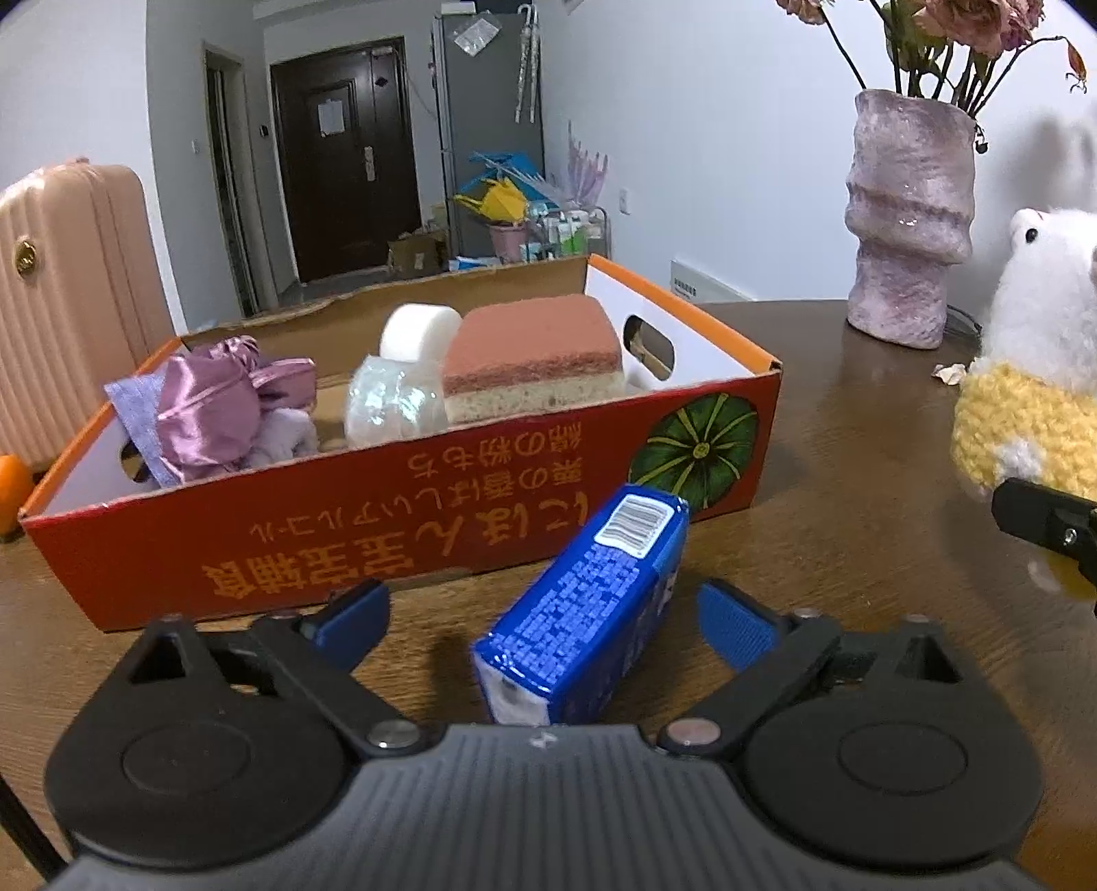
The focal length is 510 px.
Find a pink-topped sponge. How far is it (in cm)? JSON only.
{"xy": [535, 357], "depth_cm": 18.9}
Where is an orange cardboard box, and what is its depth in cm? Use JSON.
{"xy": [384, 528], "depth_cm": 17.3}
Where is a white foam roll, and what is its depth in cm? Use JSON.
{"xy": [419, 333], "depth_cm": 29.3}
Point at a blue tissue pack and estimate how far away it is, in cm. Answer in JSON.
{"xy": [590, 604], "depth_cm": 12.0}
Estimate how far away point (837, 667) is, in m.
0.080
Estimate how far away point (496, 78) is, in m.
2.173
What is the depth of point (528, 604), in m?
0.121
